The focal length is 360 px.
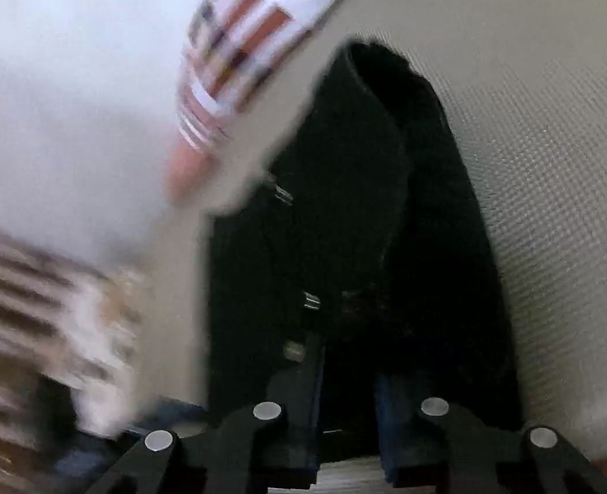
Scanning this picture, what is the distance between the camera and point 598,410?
86 mm

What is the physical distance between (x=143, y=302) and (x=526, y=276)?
821 mm

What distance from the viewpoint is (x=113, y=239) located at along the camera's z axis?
1.114m

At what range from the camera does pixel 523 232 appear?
5.33 inches

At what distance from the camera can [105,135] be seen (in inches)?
30.25

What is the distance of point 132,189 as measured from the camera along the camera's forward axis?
0.931 m

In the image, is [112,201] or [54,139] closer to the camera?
[54,139]

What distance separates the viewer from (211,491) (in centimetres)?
5.6

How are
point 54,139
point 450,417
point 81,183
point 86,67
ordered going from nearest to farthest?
1. point 450,417
2. point 86,67
3. point 54,139
4. point 81,183

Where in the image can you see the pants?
(380, 203)

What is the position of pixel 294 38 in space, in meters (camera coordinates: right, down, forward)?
(-0.020, -0.279, 0.423)

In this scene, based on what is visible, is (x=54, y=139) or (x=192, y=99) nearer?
(x=192, y=99)

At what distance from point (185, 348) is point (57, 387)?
20.0 cm

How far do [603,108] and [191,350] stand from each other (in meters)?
0.471

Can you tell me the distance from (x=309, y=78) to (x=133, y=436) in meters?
0.389

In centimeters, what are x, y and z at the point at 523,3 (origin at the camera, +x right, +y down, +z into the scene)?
(13.6, -16.0, 15.9)

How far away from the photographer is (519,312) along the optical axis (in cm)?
12.8

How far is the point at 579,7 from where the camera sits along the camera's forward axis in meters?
0.124
